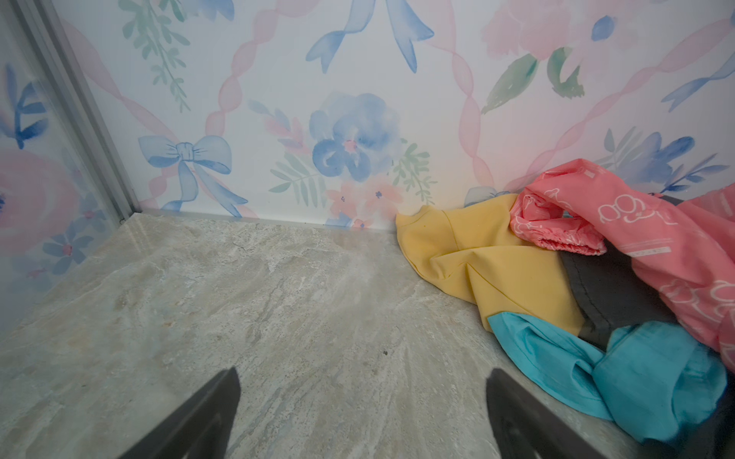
### Is point (x=588, y=250) less than 70 cm out from the lens? Return a boolean.
True

### Tell me which of point (x=122, y=331) and point (x=372, y=122) sits nearer to the lens. Tell me briefly.
That would be point (x=122, y=331).

### dist point (x=588, y=250) to point (x=98, y=322)? Measure in centimetres. No need to be exact. Tell me briefly.
Straight line: 60 cm.

### From the camera, how far is point (x=98, y=322)? Measure in centimetres. No need to be exact. Tell me briefly.
It's about 29 cm away.

### I need to know which of point (x=622, y=40) and point (x=229, y=419) is farther from the camera. Tell me briefly.
Point (x=622, y=40) is further away.

### Can you tell how far point (x=368, y=62) is from the camera? Measure in centimetres. No need to be exact. Tell me briefly.
Looks like 36 cm.

